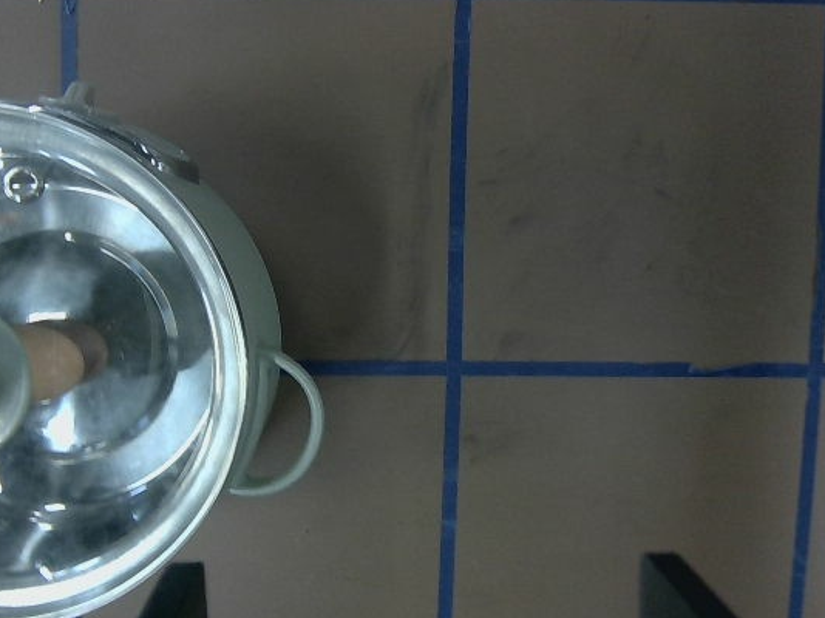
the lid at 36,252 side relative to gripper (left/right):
left
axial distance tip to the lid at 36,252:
24.1cm
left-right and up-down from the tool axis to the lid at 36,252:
left 19.3cm; up 6.9cm
